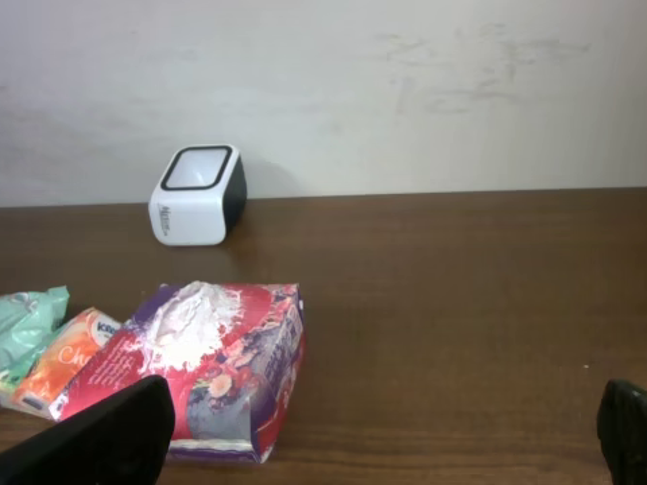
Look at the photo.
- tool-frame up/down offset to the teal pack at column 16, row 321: 13.0 centimetres down
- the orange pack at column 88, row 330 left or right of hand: left
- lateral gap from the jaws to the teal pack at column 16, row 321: 29.3 centimetres to the left
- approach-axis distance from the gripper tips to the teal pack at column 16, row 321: 21.3 centimetres
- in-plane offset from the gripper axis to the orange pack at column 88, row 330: 21.3 centimetres to the left, 11.7 centimetres down
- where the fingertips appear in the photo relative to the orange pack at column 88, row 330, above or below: below
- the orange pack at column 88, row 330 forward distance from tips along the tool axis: 18.4 centimetres
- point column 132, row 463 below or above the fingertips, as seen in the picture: below
